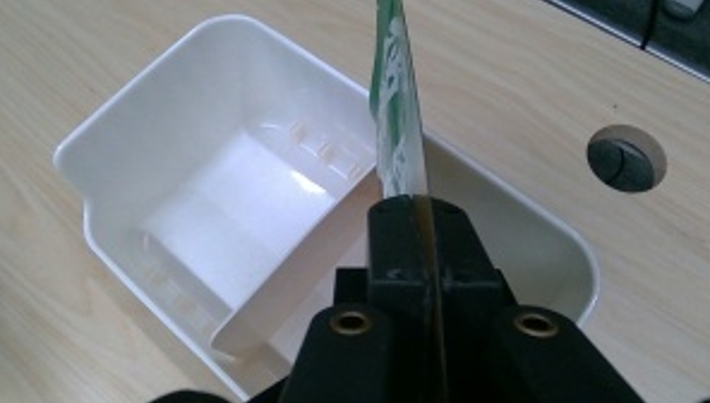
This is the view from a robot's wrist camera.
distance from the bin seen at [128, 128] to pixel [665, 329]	31.3 centimeters.
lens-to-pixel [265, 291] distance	25.1 centimeters.
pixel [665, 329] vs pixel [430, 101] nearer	Pixel [665, 329].
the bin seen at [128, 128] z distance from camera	27.6 centimeters.
